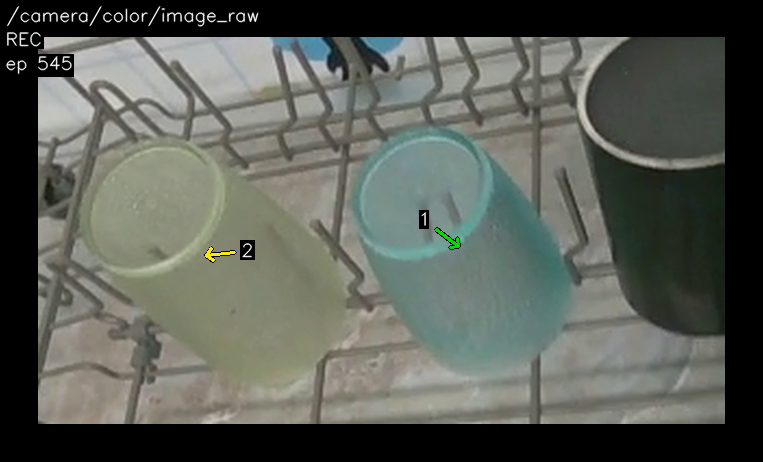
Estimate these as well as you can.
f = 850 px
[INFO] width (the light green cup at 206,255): 6.9 centimeters
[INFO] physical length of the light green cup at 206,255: 12.8 centimeters
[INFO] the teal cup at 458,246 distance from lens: 30.2 centimeters
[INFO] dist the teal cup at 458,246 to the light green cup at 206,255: 9.6 centimeters
